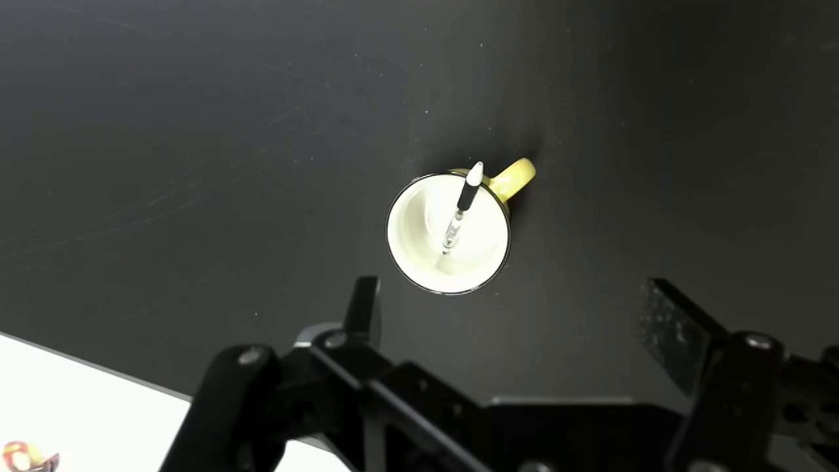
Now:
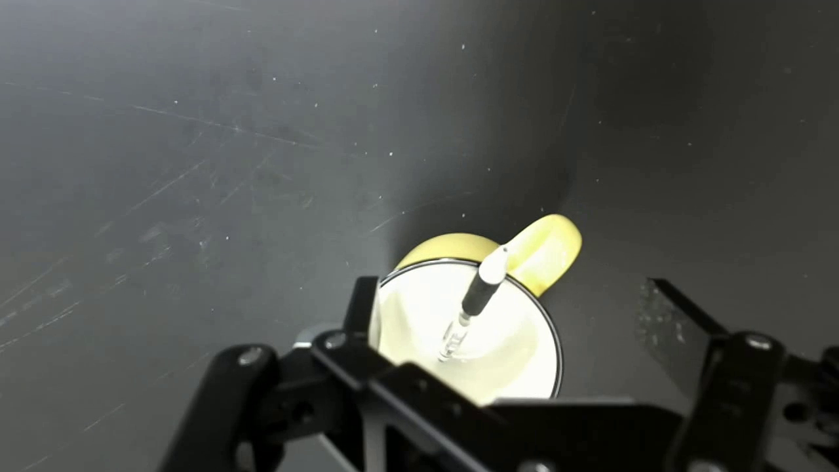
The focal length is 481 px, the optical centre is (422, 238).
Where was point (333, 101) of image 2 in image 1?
[392, 72]
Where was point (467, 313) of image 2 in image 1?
[460, 210]
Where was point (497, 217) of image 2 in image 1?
[493, 162]
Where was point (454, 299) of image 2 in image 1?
[452, 197]
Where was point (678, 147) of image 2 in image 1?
[616, 125]
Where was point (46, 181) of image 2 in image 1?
[197, 108]
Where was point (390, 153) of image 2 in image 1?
[426, 111]
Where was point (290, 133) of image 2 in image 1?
[361, 91]
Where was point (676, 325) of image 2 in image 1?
on the gripper
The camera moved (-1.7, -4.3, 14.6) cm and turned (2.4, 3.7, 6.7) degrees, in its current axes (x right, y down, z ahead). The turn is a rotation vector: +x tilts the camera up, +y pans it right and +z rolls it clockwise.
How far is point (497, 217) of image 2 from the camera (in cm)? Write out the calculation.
Same point in image 1: (493, 162)
Lens distortion: small
With the camera's turn undone = (493, 162) rotated by (-2.4, -3.7, -6.7) degrees = (453, 177)
Parallax in x = 453 - 497 = -44 px
Pixels from centre = 453 - 422 = 31 px
Depth = (focal length · move right - pixels from centre · move ahead) / parallax = (481 · (-1.7) - 31 · 14.6) / (-44) = (-817.7 - 452.6) / (-44) = -1270.3 / (-44) = 28.9 cm
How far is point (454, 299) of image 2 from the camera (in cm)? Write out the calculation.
Same point in image 1: (452, 197)
Lens distortion: small
With the camera's turn undone = (452, 197) rotated by (-2.4, -3.7, -6.7) degrees = (417, 216)
Parallax in y = 216 - 299 = -83 px
Pixels from centre = 216 - 238 = -22 px
Depth = (focal length · move down - pixels from centre · move ahead) / parallax = (481 · (-4.3) - (-22) · 14.6) / (-83) = (-2068.3 - (-321.2)) / (-83) = -1747.1 / (-83) = 21.0 cm
